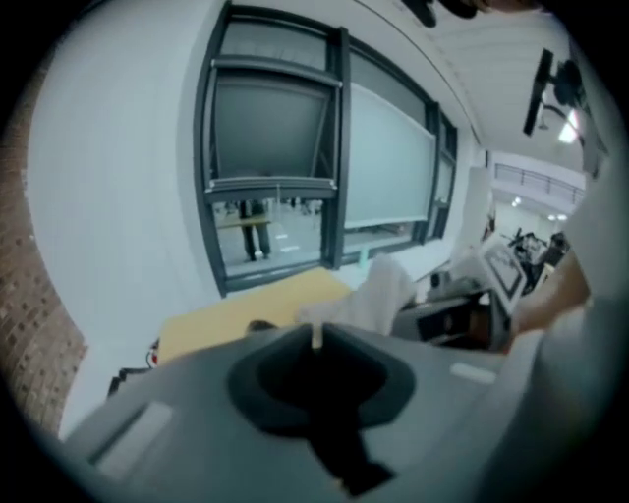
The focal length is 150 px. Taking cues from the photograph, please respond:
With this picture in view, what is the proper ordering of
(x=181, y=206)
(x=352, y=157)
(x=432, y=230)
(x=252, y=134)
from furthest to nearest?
1. (x=432, y=230)
2. (x=352, y=157)
3. (x=252, y=134)
4. (x=181, y=206)

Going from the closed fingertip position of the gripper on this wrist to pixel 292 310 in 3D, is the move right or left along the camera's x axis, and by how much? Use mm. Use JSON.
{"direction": "left", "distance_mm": 75}

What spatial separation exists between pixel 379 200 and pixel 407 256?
29.35 inches

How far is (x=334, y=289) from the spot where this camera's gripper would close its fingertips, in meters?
0.392

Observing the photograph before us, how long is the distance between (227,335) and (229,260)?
1.844 m

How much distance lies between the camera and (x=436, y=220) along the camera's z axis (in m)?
1.985

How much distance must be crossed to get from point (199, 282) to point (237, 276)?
47.4 centimetres

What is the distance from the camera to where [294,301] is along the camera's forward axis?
17.10 inches

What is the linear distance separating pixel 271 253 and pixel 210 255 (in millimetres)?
1438

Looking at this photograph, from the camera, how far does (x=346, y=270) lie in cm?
121.7

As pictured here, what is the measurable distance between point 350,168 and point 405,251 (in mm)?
1183

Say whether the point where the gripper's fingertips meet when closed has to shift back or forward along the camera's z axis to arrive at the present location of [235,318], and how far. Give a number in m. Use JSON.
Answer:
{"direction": "forward", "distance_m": 0.248}

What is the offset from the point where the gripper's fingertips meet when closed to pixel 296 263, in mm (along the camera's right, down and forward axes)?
(-172, 48, 1108)

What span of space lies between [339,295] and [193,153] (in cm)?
92.5

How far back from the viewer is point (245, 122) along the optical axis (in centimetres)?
74.1

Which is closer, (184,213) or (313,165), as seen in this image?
(184,213)

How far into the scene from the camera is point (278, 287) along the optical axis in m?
0.493

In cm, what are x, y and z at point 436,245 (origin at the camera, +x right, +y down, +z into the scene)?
(183.0, -9.9, 188.3)

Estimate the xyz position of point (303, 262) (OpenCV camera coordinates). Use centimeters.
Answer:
(-10.8, 9.4, 123.8)

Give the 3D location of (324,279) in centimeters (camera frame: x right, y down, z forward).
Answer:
(3.3, 10.4, 54.6)

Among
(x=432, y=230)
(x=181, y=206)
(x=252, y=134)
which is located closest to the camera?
(x=181, y=206)

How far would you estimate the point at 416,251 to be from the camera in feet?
5.390

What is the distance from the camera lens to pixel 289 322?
35.8 centimetres

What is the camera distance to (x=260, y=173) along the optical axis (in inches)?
37.37

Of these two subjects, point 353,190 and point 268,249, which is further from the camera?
point 268,249

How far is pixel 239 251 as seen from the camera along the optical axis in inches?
80.83
